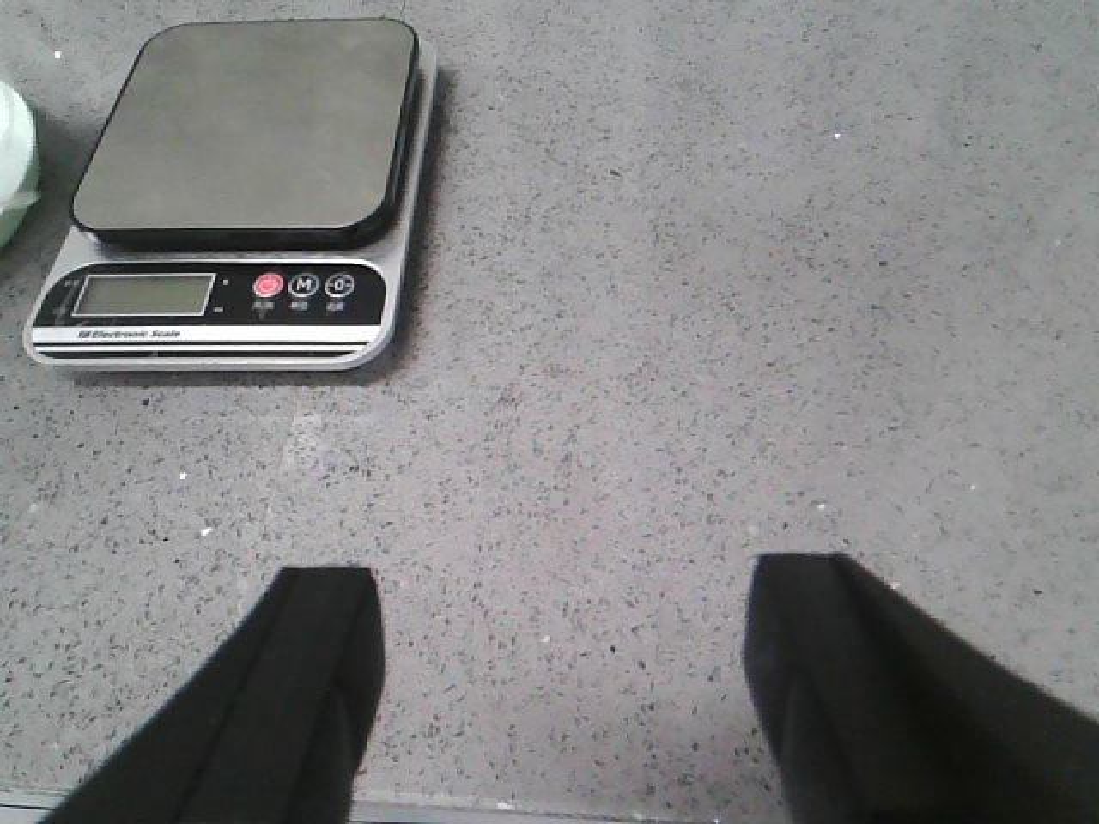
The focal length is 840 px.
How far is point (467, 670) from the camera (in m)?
0.275
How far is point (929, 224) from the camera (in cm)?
37.1
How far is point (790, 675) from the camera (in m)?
0.088
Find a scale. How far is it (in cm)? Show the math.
Pixel: (246, 196)
Endpoints: (74, 194), (414, 194)
Size in pixels = 414 - 74 = 340 px
Physical size ≈ 14.1 cm
Depth = focal length * physical size / size in pixels = 840 * 14.1 / 340 = 34.8 cm
